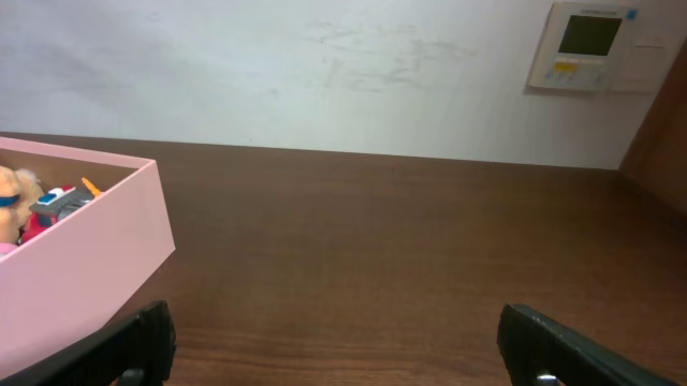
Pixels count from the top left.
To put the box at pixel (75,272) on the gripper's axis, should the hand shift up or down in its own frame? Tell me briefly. You'd move down.
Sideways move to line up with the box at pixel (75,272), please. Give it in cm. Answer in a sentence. The horizontal offset in the image from the tool tip to the box at pixel (75,272) is 18.8 centimeters to the left.
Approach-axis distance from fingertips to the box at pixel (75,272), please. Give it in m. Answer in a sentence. The axial distance from the jaws to the box at pixel (75,272) is 0.125 meters.
